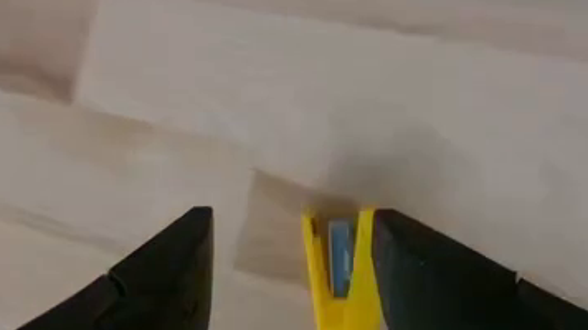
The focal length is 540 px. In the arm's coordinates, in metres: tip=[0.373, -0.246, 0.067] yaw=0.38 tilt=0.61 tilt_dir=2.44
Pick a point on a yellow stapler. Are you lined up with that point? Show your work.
Yellow stapler: at (342, 281)
Spot straight below the gripper: (336, 244)
Error right in the image ~ 0.002 m
Error up in the image ~ -0.009 m
Image right, in the arm's axes = (cos(yaw), sin(yaw)) = (cos(0.38), sin(0.38)) = (0.929, 0.371)
Image up, in the arm's axes = (-sin(yaw), cos(yaw)) = (-0.371, 0.929)
Move = error right * image right + error up * image up = 0.002 * (0.929, 0.371) + (-0.009) * (-0.371, 0.929) = (0.005, -0.008) m
Goal = tip + move = (0.373, -0.246) + (0.005, -0.008) = (0.378, -0.254) m
Length of the move = sqrt(0.005**2 + (-0.008)**2) = 0.009 m
Lined up (within 0.02 m)? 0.009 < 0.02, so yes
